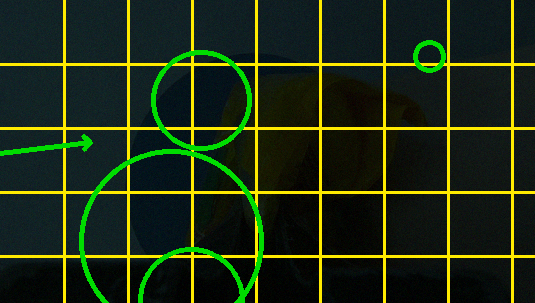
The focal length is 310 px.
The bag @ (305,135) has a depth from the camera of 11 centimetres.
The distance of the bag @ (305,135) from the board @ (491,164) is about 8 centimetres.
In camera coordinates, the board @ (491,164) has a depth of 12 centimetres.
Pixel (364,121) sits 14 centimetres from the camera.
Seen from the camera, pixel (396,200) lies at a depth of 15 centimetres.
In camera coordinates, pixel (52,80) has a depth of 45 centimetres.
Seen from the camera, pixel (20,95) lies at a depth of 46 centimetres.
